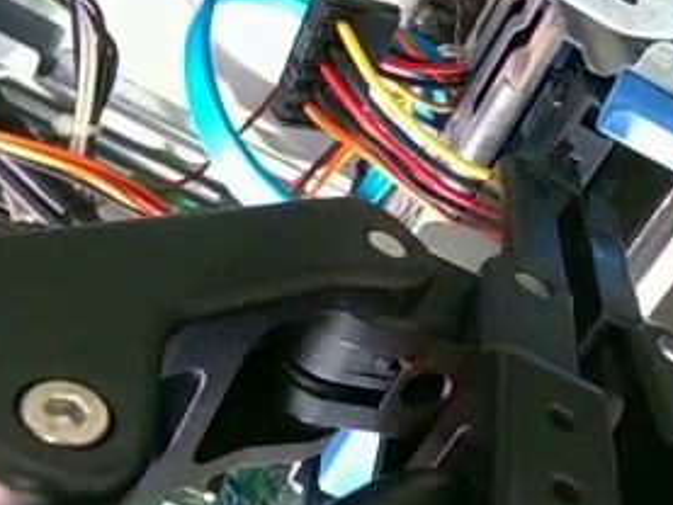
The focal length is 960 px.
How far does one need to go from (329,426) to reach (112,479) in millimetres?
46

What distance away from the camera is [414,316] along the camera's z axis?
11.3cm

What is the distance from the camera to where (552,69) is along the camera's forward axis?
0.160 metres

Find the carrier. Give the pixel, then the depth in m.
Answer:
(652,115), 0.145 m

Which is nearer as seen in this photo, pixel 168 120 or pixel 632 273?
pixel 632 273

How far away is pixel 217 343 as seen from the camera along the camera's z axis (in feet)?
0.308

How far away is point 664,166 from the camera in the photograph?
148 mm

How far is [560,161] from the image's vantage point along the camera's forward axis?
0.524 feet

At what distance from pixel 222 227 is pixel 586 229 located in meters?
0.064

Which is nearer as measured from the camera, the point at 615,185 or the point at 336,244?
the point at 336,244

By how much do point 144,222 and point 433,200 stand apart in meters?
0.082

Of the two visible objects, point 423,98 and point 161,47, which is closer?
point 423,98

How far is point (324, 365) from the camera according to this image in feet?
0.366

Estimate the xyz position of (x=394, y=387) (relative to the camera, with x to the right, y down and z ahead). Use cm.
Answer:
(0.7, 1.6, 11.2)

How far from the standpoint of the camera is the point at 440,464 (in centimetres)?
9.5

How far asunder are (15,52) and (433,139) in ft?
0.642

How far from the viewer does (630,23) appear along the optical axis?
5.18 inches

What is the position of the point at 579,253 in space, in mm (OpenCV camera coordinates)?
(36, 0, 141)
